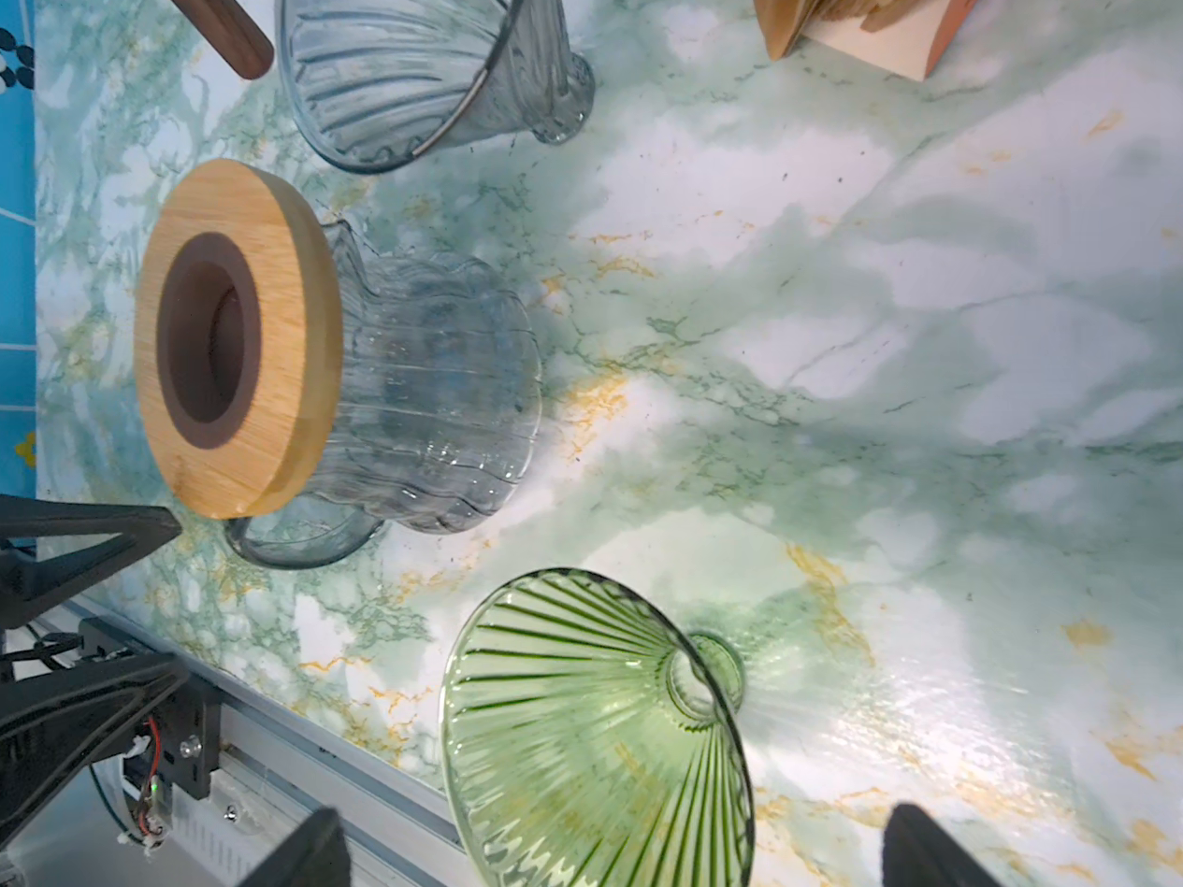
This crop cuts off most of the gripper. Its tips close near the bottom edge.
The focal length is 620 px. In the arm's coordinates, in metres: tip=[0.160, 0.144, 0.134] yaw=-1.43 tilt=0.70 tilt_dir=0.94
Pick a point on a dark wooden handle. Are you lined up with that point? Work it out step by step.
Dark wooden handle: pixel (197, 5)
Going straight down, the gripper lands at: (812, 649)
Gap right in the picture ≈ -0.250 m
Gap up in the picture ≈ 0.247 m
Picture right, in the arm's axes = (cos(yaw), sin(yaw)) = (cos(-1.43), sin(-1.43)) = (0.140, -0.990)
Picture up, in the arm's axes = (-sin(yaw), cos(yaw)) = (0.990, 0.140)
Move = gap right · picture right + gap up · picture up = -0.250 · (0.140, -0.990) + 0.247 · (0.990, 0.140) = (0.210, 0.282) m
New position = tip + move = (0.160, 0.144) + (0.210, 0.282) = (0.370, 0.426) m
Length of the move = √(0.210² + 0.282²) = 0.352 m
Lined up (within 0.02 m)? 0.352 ≥ 0.02, so no
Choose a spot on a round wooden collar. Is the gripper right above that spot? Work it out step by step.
Round wooden collar: pixel (228, 430)
Going straight down, the gripper lands at: (812, 649)
Gap right in the picture ≈ -0.142 m
Gap up in the picture ≈ 0.065 m
Picture right, in the arm's axes = (cos(yaw), sin(yaw)) = (cos(-1.43), sin(-1.43)) = (0.140, -0.990)
Picture up, in the arm's axes = (-sin(yaw), cos(yaw)) = (0.990, 0.140)
Move = gap right · picture right + gap up · picture up = -0.142 · (0.140, -0.990) + 0.065 · (0.990, 0.140) = (0.044, 0.150) m
New position = tip + move = (0.160, 0.144) + (0.044, 0.150) = (0.204, 0.294) m
Length of the move = √(0.044² + 0.150²) = 0.156 m
Lined up (within 0.02 m)? 0.156 ≥ 0.02, so no
